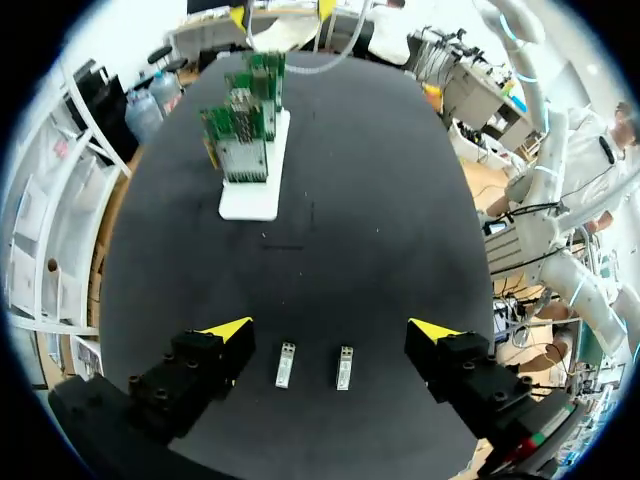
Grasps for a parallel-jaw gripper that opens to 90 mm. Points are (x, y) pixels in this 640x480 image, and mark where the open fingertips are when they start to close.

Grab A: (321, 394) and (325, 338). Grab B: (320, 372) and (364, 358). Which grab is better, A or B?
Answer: B

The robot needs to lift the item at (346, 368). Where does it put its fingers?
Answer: [[327, 368], [357, 367]]

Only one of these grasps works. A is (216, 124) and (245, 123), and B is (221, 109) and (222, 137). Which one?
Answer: B

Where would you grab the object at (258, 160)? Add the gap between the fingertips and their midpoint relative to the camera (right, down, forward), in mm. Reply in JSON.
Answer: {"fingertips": [[196, 122], [273, 121]], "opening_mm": 81, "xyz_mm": [-90, -115, 156]}

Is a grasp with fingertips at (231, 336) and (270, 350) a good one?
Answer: No

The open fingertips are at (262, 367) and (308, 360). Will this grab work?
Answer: Yes

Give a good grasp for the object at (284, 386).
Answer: [[269, 362], [301, 368]]

